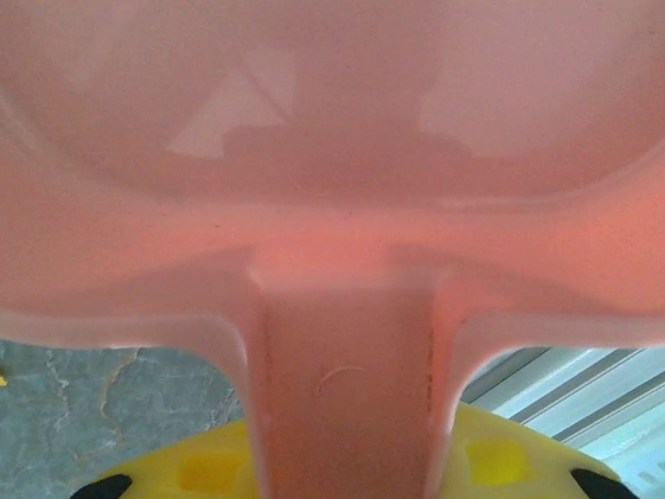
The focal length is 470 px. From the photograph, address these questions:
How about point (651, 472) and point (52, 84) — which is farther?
point (651, 472)

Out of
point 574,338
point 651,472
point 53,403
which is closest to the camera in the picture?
point 574,338

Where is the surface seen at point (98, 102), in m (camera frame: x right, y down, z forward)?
(-0.038, -0.024, 0.075)

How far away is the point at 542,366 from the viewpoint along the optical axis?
0.183m

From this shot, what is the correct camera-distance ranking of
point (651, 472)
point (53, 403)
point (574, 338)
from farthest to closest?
point (651, 472), point (53, 403), point (574, 338)

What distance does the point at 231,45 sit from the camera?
2.80 inches

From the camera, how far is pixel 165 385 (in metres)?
0.173

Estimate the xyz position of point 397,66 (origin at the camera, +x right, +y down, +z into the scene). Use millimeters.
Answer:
(10, -28, 71)

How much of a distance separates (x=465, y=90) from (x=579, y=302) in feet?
0.118

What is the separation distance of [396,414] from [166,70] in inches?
2.42

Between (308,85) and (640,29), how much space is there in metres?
0.052

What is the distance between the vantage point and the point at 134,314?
5.9 centimetres

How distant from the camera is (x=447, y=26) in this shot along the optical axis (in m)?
0.069

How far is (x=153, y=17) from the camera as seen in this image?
70 mm

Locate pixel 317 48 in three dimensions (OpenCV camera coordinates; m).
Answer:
(-0.002, -0.031, 0.071)

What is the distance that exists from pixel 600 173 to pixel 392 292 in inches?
1.68

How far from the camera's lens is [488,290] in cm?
6.1

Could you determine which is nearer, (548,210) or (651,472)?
(548,210)

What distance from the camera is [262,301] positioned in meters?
0.060

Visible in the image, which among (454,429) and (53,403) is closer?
(454,429)

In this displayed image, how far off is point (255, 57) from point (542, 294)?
0.178 ft

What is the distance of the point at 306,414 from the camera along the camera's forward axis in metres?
0.062

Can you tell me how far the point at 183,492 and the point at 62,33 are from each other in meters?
0.070
